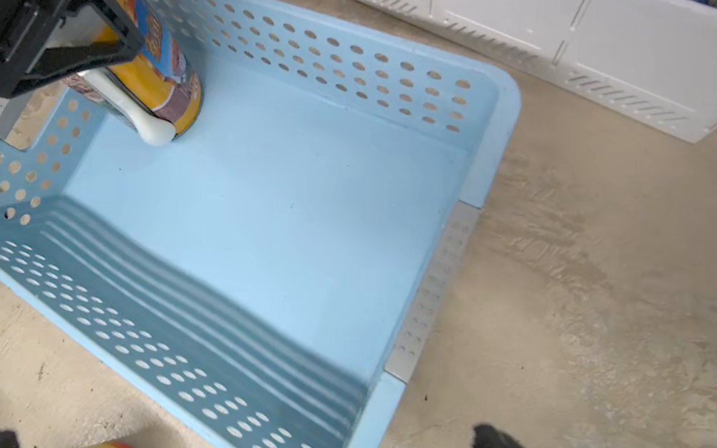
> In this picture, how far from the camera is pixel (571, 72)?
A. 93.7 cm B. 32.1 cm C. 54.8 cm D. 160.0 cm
B. 32.1 cm
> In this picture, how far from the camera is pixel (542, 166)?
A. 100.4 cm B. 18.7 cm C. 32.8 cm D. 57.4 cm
C. 32.8 cm
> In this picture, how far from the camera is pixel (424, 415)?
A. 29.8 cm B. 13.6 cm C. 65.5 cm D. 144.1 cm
A. 29.8 cm
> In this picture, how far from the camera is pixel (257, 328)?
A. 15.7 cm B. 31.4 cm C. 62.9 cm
B. 31.4 cm
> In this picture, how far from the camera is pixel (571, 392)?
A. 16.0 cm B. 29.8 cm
B. 29.8 cm
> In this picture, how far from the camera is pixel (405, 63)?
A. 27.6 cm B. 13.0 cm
A. 27.6 cm
